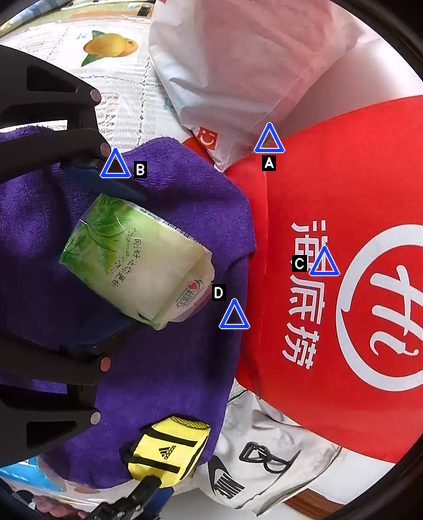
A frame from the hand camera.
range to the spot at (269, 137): 153 millimetres
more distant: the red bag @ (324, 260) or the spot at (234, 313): The spot at (234, 313)
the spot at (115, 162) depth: 81 millimetres
